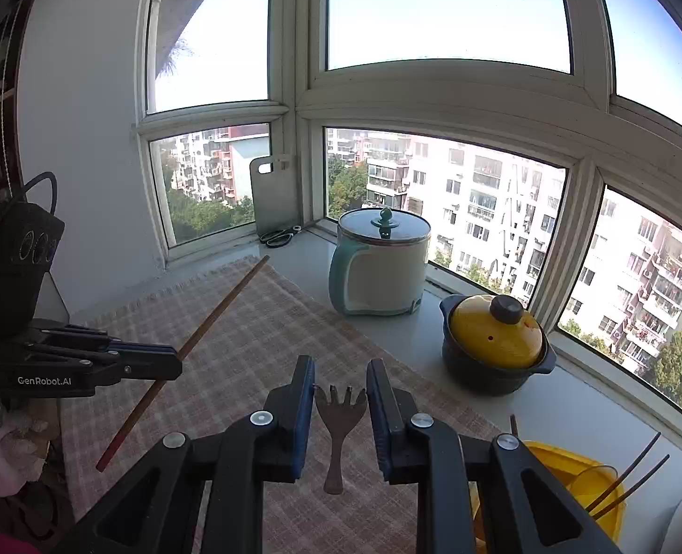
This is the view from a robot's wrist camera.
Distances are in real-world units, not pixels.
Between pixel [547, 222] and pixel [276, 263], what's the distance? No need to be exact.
Around 23 inches
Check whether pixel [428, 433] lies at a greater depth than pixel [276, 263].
No
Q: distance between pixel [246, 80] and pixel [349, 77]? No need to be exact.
Around 12 inches
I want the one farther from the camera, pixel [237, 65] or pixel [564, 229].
Pixel [237, 65]
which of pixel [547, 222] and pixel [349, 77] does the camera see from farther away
Pixel [349, 77]
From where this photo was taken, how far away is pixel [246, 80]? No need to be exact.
Around 25 inches
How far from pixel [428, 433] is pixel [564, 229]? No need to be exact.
Around 18 inches
